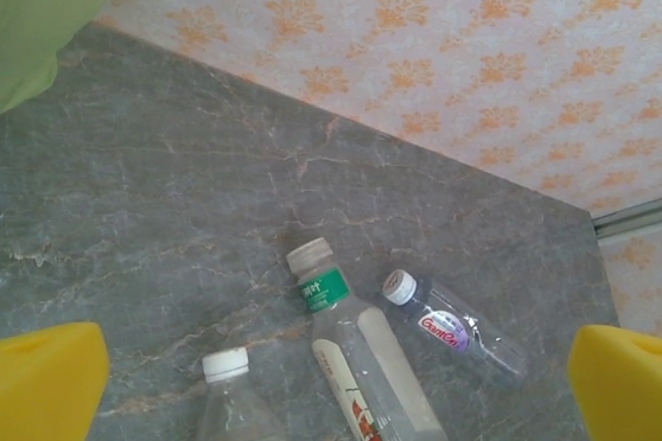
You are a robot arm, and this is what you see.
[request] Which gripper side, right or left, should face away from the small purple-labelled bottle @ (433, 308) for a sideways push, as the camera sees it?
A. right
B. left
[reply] B
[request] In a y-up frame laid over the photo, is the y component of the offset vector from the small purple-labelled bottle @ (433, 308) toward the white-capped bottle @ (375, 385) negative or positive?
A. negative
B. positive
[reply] A
